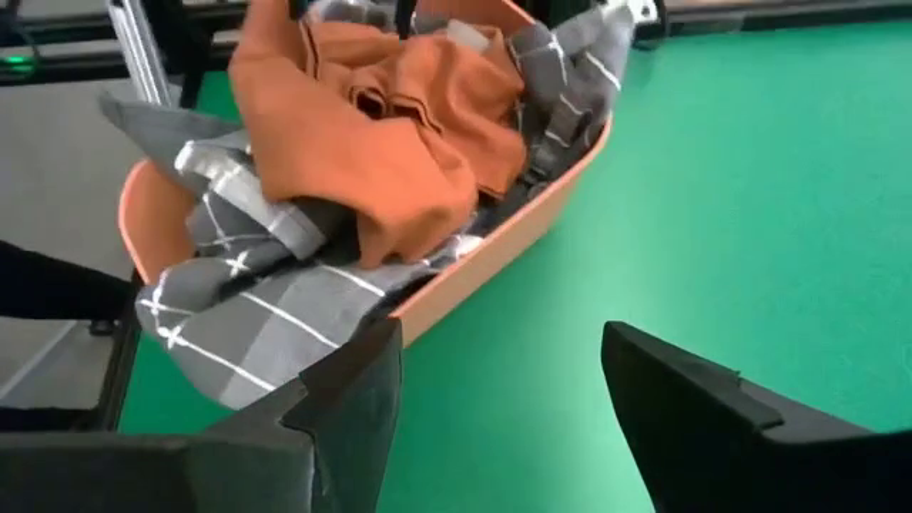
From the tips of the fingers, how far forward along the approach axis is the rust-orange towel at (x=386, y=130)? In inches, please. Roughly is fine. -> 5 in.
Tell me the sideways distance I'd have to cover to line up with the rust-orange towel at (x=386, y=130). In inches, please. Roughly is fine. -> Left: 2 in.
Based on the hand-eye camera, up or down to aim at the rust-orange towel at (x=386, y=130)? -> Up.
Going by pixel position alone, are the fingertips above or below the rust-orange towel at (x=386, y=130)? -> Below.
